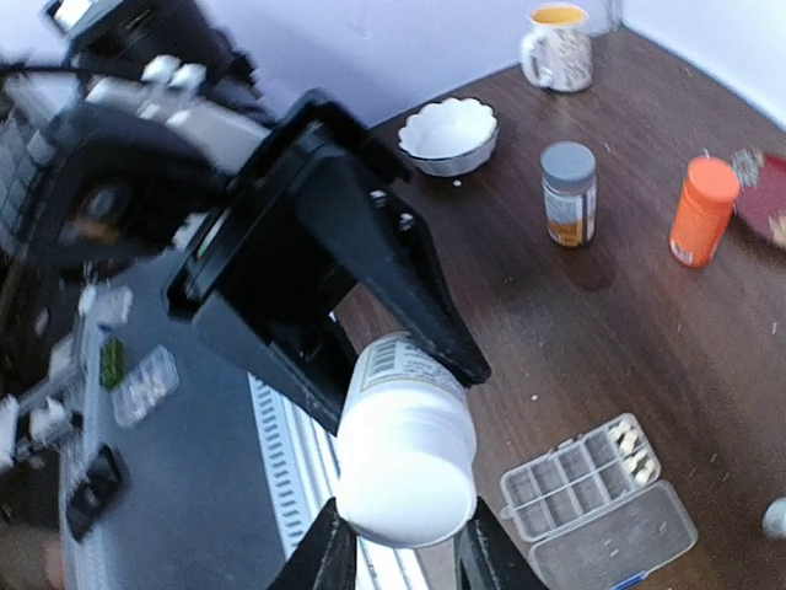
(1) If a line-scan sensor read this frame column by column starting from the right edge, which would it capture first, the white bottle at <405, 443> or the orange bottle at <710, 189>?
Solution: the orange bottle
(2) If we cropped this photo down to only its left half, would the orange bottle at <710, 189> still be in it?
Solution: no
